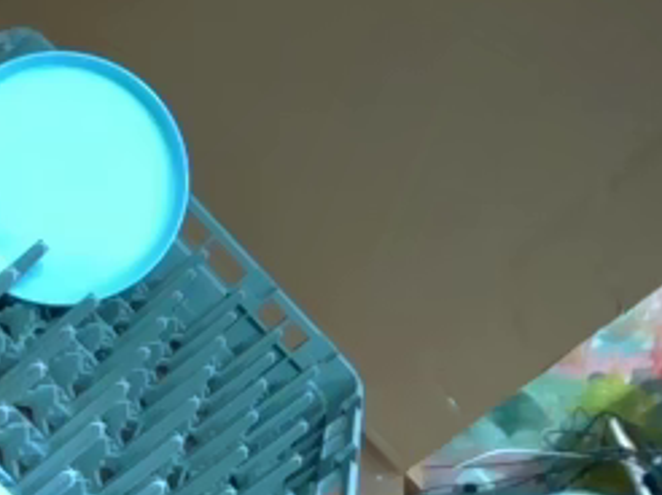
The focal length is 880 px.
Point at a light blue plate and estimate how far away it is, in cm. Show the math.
Position in the image: (60, 130)
Endpoints: (60, 52), (60, 302)
Span in pixels = 302 − 52 = 250 px
Physical span ≈ 18.6 cm
Distance = focal length × physical span ÷ span in pixels = 880 × 18.6 ÷ 250 = 65.5 cm
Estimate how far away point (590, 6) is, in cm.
91.2
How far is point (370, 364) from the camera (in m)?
1.060
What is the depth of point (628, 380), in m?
2.467
